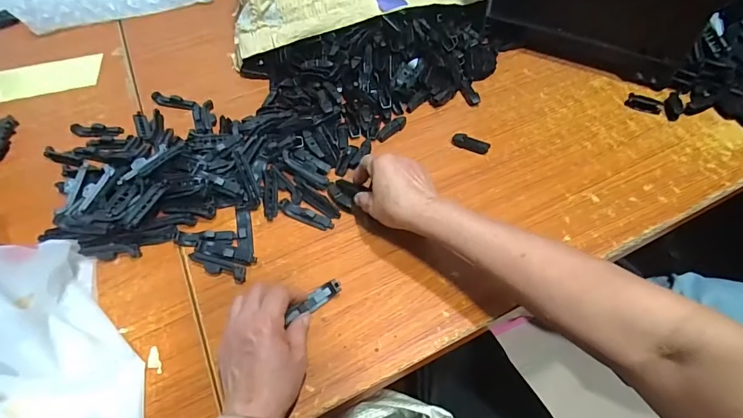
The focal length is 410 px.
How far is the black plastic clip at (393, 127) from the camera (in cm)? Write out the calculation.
Edge pixels: (376, 138), (406, 118)
Actual span: about 5.4 cm
Apparent span = sqrt((406 - 376)^2 + (138 - 118)^2) = 36 px
Depth = focal length * actual span / apparent span = 410 * 5.4 / 36 = 61.5 cm
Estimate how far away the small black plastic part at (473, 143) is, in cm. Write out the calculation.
Edge pixels: (451, 137), (489, 149)
Actual span: about 5.6 cm
Apparent span = sqrt((489 - 451)^2 + (149 - 137)^2) = 40 px
Depth = focal length * actual span / apparent span = 410 * 5.6 / 40 = 57.4 cm
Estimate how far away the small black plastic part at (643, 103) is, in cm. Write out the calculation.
Edge pixels: (625, 100), (662, 110)
Actual span: about 5.7 cm
Apparent span = sqrt((662 - 625)^2 + (110 - 100)^2) = 38 px
Depth = focal length * actual span / apparent span = 410 * 5.7 / 38 = 61.5 cm
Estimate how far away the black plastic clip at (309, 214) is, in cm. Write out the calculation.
Edge pixels: (278, 204), (333, 227)
Actual span: about 7.5 cm
Apparent span = sqrt((333 - 278)^2 + (227 - 204)^2) = 60 px
Depth = focal length * actual span / apparent span = 410 * 7.5 / 60 = 51.2 cm
